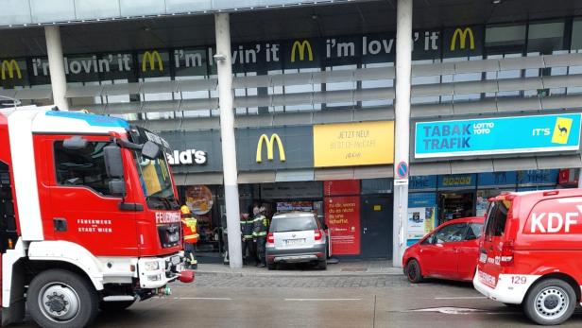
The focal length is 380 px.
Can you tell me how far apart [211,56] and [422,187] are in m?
8.94

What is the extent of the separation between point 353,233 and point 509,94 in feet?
22.8

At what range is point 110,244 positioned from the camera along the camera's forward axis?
5.22 m

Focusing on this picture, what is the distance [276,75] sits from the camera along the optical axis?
40.9 feet

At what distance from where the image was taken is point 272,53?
44.2 ft

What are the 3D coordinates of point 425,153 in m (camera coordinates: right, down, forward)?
(4.15, -0.32, 11.64)

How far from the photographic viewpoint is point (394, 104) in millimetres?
11828

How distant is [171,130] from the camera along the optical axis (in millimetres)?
12641

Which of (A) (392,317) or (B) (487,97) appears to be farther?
(B) (487,97)

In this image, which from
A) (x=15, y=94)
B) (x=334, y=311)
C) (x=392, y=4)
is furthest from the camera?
(x=15, y=94)

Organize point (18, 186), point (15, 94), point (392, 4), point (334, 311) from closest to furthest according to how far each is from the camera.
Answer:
point (18, 186) < point (334, 311) < point (392, 4) < point (15, 94)

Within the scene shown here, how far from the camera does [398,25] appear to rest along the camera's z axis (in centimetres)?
1116

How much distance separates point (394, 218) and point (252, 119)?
5.51 metres

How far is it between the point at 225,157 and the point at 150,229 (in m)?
7.01

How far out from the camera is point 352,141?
11.9m

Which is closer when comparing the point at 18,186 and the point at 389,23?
the point at 18,186

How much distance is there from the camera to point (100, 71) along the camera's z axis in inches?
559

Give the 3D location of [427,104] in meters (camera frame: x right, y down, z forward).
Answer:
(4.34, -1.89, 12.00)

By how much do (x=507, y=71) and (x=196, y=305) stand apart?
11.8 meters

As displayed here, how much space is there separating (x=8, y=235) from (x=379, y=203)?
10.8 metres

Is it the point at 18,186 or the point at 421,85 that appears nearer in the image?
the point at 18,186

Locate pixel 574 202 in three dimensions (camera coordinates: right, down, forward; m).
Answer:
(4.01, 0.55, 5.33)

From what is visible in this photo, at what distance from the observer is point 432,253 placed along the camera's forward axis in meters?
8.73
